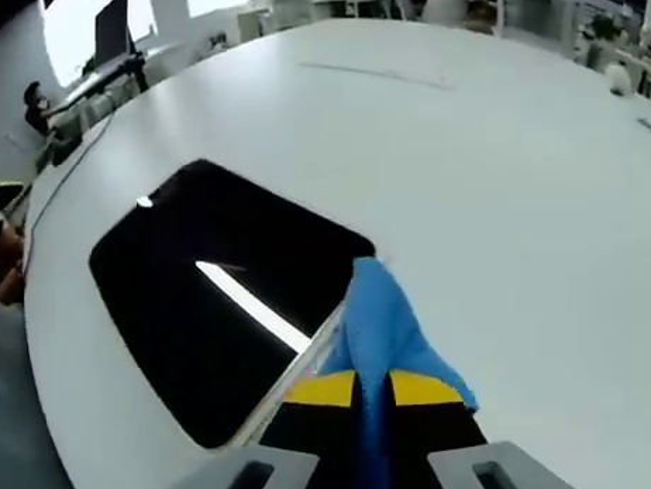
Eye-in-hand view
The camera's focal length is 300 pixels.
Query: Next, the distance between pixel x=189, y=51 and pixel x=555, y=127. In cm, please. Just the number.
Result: 522.2
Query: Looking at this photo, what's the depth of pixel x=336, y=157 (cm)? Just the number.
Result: 25.4
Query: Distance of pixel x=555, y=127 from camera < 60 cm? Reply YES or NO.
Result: YES.
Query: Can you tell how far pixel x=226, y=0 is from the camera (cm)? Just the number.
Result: 355.3
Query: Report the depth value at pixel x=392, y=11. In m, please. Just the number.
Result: 2.990
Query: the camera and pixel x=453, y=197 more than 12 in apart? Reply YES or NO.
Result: NO.
